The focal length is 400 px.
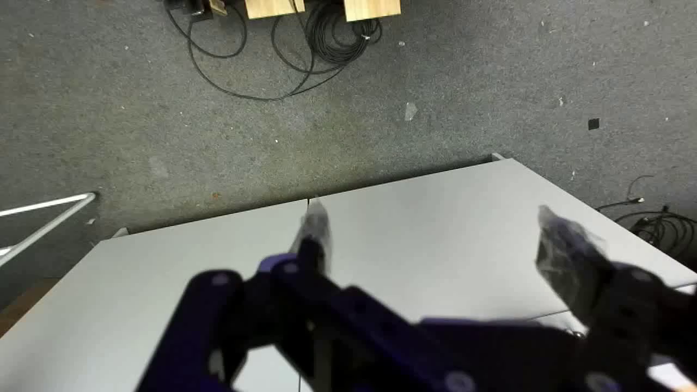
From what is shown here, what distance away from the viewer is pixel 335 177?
4.002ft

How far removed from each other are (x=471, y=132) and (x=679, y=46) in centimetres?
63.8

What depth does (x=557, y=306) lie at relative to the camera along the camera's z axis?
23.06 inches

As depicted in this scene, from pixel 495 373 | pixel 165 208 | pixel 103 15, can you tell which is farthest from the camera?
pixel 165 208

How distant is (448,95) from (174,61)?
0.762 metres

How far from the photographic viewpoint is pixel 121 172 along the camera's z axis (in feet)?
3.849

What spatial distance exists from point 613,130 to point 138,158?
4.711 feet

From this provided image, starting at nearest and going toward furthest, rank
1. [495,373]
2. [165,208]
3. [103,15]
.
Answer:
1. [495,373]
2. [103,15]
3. [165,208]

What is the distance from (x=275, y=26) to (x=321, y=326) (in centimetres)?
109.4

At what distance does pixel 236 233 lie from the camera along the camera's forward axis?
3.578 ft

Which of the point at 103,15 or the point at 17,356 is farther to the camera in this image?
the point at 103,15

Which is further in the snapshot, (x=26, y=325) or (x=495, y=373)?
(x=26, y=325)

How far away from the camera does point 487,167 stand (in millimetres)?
1122

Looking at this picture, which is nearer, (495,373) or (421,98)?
(495,373)

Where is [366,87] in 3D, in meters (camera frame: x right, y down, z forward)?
(0.044, -0.307, 1.131)

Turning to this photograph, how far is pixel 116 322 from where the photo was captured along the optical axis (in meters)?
0.792

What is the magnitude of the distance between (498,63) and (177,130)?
0.931 m

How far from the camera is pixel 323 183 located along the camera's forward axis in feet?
4.017

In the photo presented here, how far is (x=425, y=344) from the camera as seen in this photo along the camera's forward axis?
0.077m

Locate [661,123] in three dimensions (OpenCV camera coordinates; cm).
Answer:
(96.5, -22.5, 124.2)

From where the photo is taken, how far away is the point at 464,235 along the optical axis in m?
0.816

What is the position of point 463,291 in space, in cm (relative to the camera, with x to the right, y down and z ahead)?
(18.5, 15.7, 66.0)

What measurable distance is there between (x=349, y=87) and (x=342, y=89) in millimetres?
20
